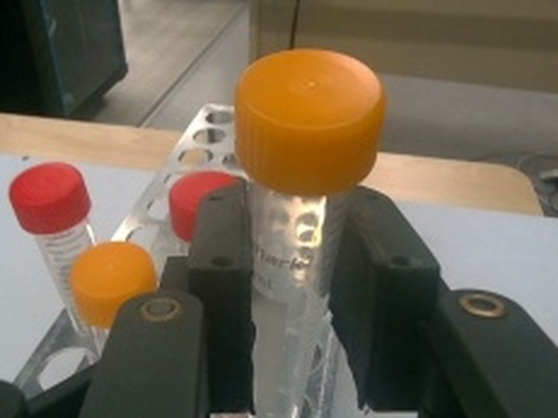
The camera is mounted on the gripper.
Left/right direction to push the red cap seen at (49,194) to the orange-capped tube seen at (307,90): right.
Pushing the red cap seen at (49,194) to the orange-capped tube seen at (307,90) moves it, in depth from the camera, closer
